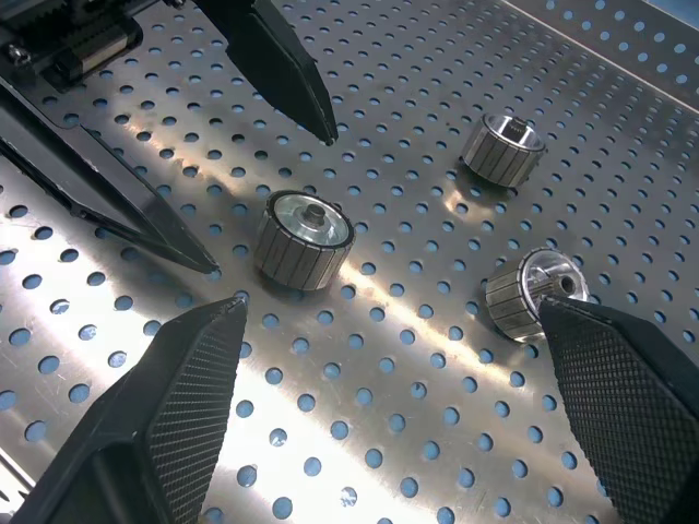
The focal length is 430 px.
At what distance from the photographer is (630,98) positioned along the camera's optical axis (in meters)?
0.386

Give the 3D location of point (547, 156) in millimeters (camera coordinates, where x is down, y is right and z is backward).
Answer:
(-75, 150, -311)

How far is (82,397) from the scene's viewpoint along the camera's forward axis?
163 millimetres

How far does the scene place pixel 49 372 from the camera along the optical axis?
0.544ft

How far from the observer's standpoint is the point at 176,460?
0.065 m

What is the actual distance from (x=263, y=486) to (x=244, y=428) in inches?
0.89

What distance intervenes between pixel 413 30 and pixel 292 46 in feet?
0.809

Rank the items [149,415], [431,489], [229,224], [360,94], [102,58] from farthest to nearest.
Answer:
[360,94]
[229,224]
[431,489]
[102,58]
[149,415]

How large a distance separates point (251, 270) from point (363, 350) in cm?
6.5

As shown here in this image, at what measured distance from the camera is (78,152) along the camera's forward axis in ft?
0.392

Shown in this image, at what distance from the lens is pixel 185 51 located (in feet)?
0.886

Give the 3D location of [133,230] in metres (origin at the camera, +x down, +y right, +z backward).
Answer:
(-0.009, -0.062, -0.130)

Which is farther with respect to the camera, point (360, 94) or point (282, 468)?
point (360, 94)

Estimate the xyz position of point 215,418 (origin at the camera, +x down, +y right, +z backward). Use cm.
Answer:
(3.0, -2.4, -8.3)

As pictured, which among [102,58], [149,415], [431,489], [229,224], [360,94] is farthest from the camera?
[360,94]

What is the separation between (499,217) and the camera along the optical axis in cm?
26.4

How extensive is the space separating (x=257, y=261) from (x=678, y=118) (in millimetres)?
410

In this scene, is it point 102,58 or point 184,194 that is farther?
point 184,194

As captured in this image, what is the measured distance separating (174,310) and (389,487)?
0.381 ft

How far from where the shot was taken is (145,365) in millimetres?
69

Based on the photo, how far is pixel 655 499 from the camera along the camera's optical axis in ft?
0.212

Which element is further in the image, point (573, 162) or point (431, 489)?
point (573, 162)
